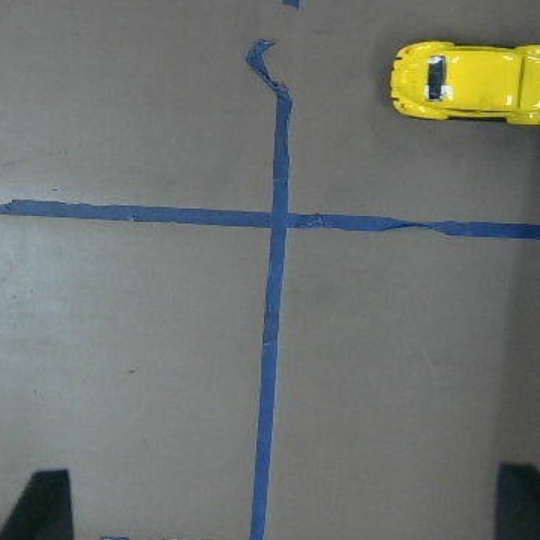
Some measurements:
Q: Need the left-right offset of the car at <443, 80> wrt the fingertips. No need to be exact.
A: Right: 12 centimeters
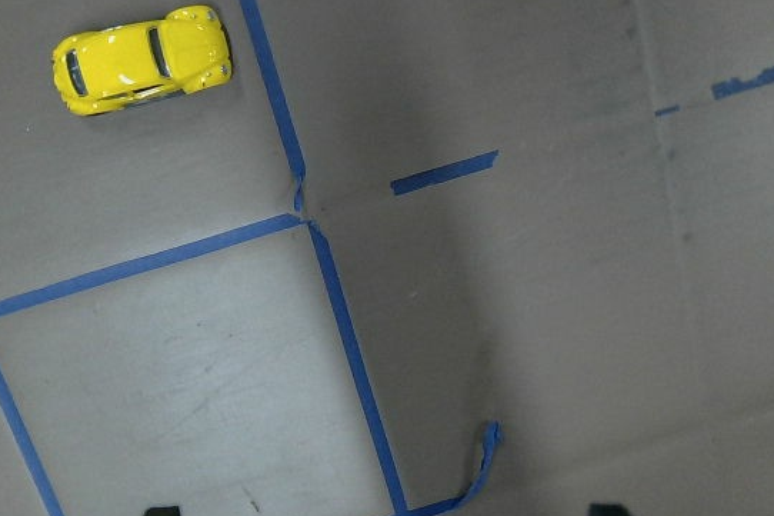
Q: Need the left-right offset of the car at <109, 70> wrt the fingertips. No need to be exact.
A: Left: 15 centimeters
